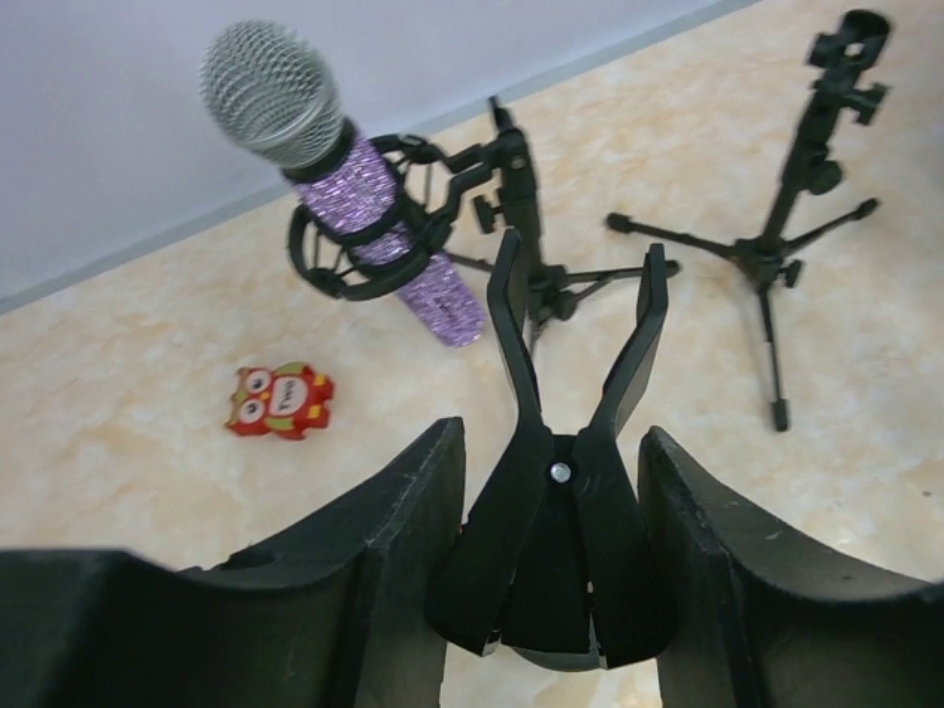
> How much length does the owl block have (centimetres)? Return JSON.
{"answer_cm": 7.0}
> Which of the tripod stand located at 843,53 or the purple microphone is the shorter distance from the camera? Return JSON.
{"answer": "purple microphone"}
